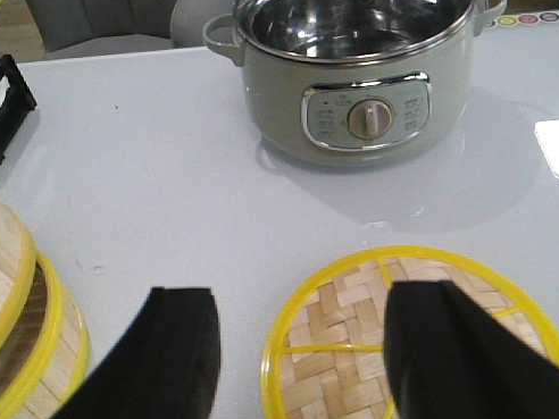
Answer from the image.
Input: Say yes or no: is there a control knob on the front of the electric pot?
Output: Yes, there is.
Input: Please tell me the depth of point (x=524, y=334) as seen from the camera. Don't use digits.
Output: Forty-one centimetres
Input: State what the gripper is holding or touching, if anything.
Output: It doesn't appear to be holding anything.
Input: How far into the scene is the pot at (x=366, y=61), counting from the camera? Don't use digits.
Output: Forty-seven centimetres
Input: Let me know the depth of the woven lid at (x=347, y=385). Don't use digits.
Output: Thirty-nine centimetres
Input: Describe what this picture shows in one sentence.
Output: A wrist-camera view of a pale tabletop with a grey-green electric pot at the back, a round woven bamboo piece with a yellow rim in front, more woven bamboo items at the left, and two dark gripper fingers at the bottom.
